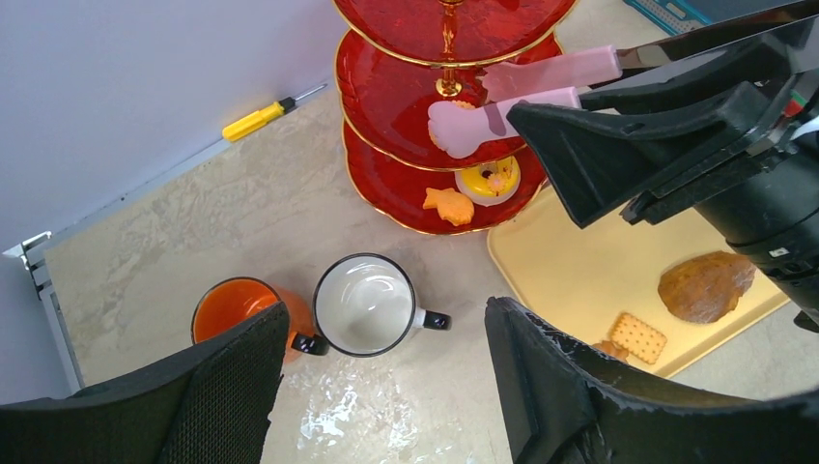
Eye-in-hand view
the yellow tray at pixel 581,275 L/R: right
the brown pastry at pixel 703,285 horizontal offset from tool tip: right: 286 mm
